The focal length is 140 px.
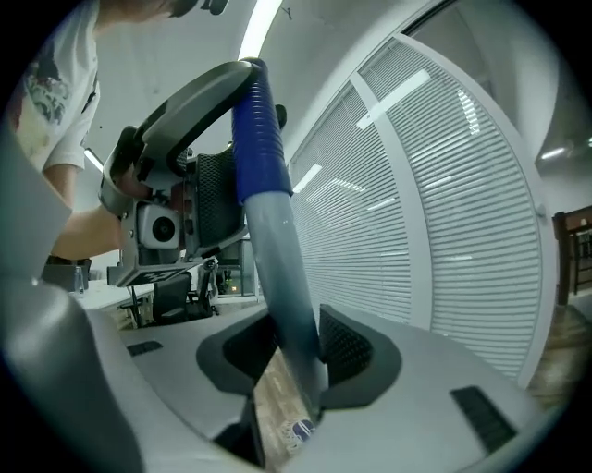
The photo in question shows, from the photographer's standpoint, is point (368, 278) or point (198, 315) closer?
point (368, 278)

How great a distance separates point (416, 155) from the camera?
1.443 feet

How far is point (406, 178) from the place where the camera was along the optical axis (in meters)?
0.488

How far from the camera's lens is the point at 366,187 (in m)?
0.707

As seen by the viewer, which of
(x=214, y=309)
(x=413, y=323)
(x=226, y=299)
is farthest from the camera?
(x=226, y=299)

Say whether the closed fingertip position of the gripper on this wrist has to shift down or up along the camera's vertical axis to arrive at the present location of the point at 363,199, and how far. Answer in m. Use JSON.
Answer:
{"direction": "up", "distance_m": 0.270}

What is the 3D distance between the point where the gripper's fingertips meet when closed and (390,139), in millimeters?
822

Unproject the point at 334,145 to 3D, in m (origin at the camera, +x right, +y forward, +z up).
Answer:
(0.272, 0.954, 0.717)

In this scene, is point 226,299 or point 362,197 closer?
point 362,197

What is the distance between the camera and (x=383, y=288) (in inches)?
23.65

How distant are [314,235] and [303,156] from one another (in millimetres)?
912

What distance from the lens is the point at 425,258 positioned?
42.3cm

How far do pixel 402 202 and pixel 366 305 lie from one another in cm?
55.4

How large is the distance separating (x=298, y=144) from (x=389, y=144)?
1266 millimetres

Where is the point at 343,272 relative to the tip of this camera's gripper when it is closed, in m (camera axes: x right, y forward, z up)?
(0.291, 0.754, -0.176)

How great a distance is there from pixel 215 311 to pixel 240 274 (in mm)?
1445

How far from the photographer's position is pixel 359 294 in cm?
73.2

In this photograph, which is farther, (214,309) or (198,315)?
(214,309)

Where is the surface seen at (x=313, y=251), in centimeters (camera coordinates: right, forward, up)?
(11.9, 119.9, -12.4)

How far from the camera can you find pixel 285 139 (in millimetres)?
1968

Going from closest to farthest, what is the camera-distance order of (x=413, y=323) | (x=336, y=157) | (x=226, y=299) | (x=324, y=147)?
(x=413, y=323)
(x=336, y=157)
(x=324, y=147)
(x=226, y=299)

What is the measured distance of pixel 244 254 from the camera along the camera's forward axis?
4.160m

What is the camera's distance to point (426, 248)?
42.1 cm

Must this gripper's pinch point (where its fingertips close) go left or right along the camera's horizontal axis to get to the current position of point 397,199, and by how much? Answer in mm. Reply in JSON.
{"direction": "right", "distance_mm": 455}

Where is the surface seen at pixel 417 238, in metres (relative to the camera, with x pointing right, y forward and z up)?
(0.470, 0.458, -0.005)

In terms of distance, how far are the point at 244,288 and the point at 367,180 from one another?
439.7 cm

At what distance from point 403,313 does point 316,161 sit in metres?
1.287
